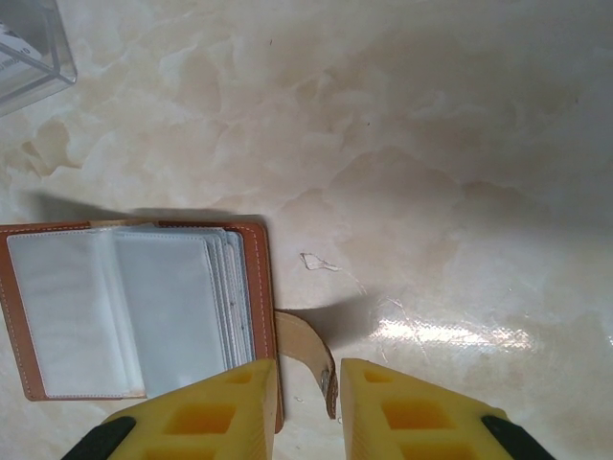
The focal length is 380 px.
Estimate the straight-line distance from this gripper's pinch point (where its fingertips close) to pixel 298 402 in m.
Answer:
0.098

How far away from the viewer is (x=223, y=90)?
0.508 ft

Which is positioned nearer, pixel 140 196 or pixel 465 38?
pixel 465 38

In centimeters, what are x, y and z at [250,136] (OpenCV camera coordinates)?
(-2.3, -4.0, 15.5)

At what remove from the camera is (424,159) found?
132 millimetres

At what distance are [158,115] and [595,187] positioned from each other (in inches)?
6.71

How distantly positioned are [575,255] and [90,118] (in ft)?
0.708

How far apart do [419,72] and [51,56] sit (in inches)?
7.00

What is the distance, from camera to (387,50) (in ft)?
0.420

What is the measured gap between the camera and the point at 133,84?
17.1 cm

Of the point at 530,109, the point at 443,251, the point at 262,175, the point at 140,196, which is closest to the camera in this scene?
the point at 530,109

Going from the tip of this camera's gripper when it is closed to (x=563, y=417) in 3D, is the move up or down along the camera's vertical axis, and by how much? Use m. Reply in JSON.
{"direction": "down", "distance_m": 0.031}

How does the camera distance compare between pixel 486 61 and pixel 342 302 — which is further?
pixel 342 302

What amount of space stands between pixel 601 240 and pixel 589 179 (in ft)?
0.064

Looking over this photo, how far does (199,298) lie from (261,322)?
0.096 feet

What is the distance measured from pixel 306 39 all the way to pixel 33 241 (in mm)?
170

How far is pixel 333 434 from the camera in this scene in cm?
17.6

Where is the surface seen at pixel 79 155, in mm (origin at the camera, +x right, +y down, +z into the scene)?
(-119, -41, 196)

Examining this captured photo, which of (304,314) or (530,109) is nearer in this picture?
(530,109)

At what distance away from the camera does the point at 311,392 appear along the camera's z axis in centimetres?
17.5

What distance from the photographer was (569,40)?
10.9 cm

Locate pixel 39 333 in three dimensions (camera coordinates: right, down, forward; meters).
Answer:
(-0.148, 0.055, 0.206)

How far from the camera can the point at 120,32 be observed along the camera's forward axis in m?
0.167

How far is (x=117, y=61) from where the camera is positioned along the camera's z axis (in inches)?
6.76

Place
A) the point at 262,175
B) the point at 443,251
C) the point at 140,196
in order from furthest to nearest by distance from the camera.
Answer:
the point at 140,196
the point at 262,175
the point at 443,251

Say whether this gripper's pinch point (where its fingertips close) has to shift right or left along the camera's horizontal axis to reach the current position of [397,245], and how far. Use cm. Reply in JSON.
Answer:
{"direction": "right", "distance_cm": 3.4}

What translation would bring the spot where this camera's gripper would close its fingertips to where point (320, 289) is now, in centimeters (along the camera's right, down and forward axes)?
(0.5, -1.2, 6.7)
